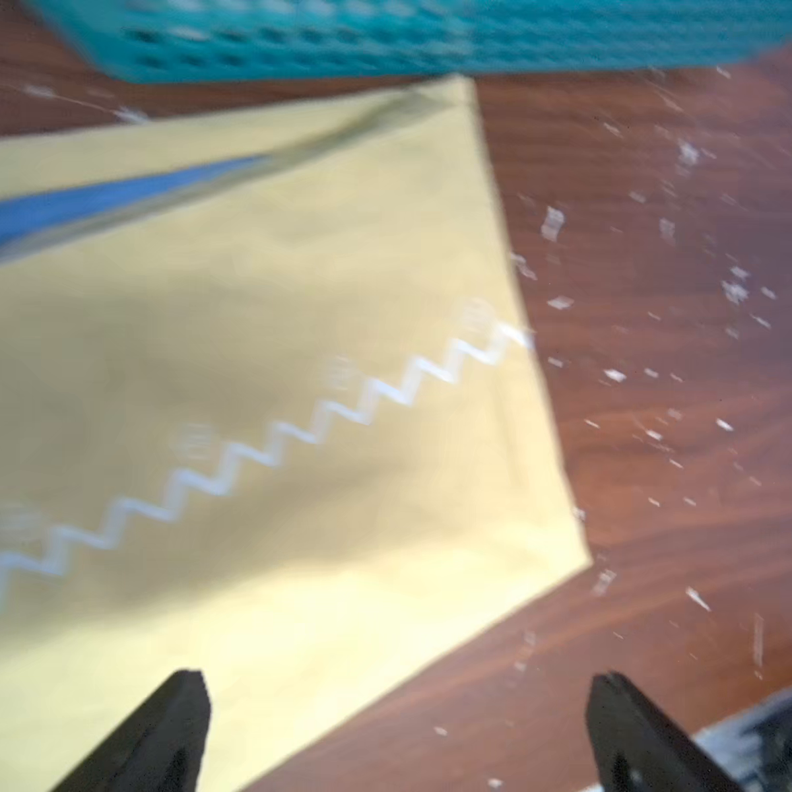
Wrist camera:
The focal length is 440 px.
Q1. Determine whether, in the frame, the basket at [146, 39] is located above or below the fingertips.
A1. Above.

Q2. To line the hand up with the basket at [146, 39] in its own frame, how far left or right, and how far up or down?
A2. 65 millimetres left, then 116 millimetres up.

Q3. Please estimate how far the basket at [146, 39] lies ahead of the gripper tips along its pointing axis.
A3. 80 millimetres.

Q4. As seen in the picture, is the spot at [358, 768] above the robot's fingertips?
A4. No.

